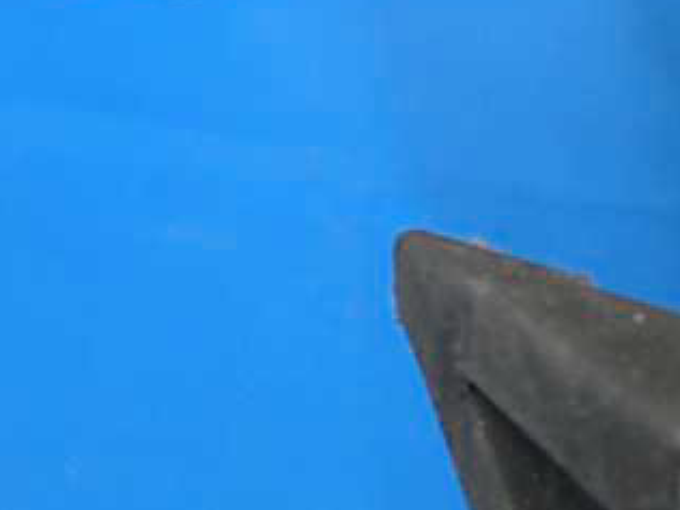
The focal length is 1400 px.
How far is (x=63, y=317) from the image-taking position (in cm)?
49.7

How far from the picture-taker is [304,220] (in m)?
0.567

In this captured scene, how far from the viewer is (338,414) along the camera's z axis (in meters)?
0.497

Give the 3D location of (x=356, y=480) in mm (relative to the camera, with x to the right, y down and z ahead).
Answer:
(5, 76, 478)

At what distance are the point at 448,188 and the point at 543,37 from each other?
0.449 ft

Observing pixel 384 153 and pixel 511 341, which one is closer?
pixel 511 341

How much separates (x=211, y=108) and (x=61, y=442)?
0.645ft

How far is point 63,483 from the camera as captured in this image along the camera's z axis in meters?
0.446

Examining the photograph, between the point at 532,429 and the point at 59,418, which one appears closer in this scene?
the point at 532,429

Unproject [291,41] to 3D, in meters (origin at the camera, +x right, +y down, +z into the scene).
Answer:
(-0.022, -0.100, 0.654)

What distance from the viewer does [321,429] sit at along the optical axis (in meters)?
0.490

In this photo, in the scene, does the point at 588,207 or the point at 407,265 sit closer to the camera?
the point at 407,265

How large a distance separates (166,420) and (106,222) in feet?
0.323

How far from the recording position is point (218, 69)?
62.5 cm

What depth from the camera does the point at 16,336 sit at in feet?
1.591

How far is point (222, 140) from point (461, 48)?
148 mm

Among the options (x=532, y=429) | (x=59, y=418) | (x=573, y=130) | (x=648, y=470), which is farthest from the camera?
(x=573, y=130)

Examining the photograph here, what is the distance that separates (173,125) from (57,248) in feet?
0.307

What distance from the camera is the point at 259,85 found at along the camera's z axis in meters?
0.624

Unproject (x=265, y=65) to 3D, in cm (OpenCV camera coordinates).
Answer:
(-3.4, -8.6, 63.6)

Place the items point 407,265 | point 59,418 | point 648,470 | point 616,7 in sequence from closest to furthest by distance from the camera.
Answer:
point 648,470 < point 407,265 < point 59,418 < point 616,7

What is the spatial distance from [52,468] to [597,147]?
31.0 cm

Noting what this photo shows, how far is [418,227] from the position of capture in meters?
0.579
